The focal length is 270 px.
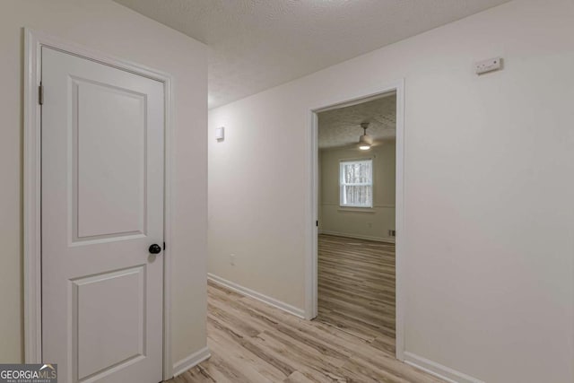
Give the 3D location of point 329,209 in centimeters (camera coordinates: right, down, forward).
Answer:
(128, 54, 802)

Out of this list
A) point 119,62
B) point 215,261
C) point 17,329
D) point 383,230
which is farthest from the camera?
point 383,230

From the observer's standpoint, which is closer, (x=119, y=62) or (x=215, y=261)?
(x=119, y=62)

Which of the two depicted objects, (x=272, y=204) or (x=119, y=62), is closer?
(x=119, y=62)

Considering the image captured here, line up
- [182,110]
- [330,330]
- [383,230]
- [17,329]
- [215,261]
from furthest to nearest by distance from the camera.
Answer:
1. [383,230]
2. [215,261]
3. [330,330]
4. [182,110]
5. [17,329]

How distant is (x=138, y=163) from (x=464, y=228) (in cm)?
223

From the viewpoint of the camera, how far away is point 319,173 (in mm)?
8211

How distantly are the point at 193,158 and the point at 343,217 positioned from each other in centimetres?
618

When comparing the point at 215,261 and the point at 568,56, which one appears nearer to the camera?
the point at 568,56

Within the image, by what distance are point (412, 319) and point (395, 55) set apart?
209 centimetres

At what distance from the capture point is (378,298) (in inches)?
130

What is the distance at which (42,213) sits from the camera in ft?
4.60

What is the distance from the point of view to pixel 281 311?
291cm

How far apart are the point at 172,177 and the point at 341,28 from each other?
5.37 ft

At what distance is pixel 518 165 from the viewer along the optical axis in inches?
63.8

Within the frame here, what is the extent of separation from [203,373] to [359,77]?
8.78ft

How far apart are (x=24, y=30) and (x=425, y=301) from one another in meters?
2.94

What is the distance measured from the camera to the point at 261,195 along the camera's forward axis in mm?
3186

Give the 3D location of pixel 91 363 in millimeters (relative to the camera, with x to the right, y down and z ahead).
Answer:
(-1149, 1014, 1569)

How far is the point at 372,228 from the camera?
7.02 metres

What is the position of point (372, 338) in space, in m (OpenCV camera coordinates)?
(0.77, 1.32, 2.39)

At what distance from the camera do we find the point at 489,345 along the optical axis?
1719mm

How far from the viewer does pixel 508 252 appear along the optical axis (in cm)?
166
